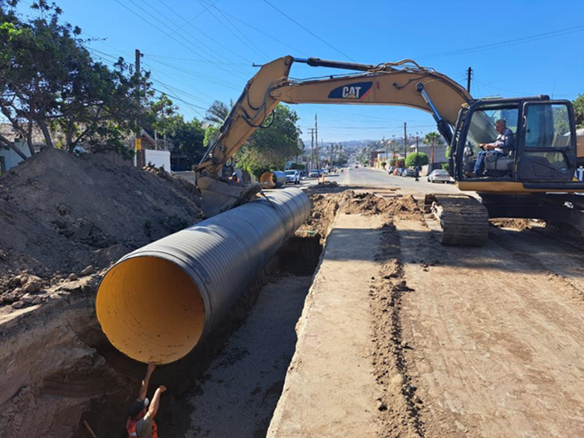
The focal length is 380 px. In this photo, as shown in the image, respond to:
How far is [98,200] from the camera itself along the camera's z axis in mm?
8773

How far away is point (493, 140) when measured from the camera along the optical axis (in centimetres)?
769

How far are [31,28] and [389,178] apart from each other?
124 ft

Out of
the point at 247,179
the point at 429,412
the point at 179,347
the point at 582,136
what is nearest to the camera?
the point at 429,412

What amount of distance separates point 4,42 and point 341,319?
29.0 ft

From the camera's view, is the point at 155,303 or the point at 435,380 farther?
the point at 155,303

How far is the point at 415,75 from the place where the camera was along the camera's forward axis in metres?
8.95

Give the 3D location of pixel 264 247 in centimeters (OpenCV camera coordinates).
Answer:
(-51, 51, 706)

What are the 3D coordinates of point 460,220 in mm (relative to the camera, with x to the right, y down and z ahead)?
(3084, 34, 7047)

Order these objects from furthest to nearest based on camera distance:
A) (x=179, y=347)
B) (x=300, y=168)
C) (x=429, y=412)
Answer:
(x=300, y=168) > (x=179, y=347) > (x=429, y=412)

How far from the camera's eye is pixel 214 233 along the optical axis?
18.8 ft

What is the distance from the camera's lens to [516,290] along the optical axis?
5133 mm

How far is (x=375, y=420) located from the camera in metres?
2.78

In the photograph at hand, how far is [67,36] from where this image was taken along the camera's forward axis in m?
9.98

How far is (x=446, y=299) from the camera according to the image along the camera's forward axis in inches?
191

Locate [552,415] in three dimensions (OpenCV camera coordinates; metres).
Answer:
(1.86, 1.40, 2.75)

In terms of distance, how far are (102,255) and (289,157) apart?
35.6m

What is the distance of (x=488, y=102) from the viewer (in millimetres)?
7555

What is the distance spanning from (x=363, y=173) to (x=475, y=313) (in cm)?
6103

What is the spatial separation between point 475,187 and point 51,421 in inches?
304

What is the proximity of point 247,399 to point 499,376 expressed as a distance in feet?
12.8

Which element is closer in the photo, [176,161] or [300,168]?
[176,161]

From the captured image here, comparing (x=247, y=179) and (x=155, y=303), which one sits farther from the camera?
(x=247, y=179)
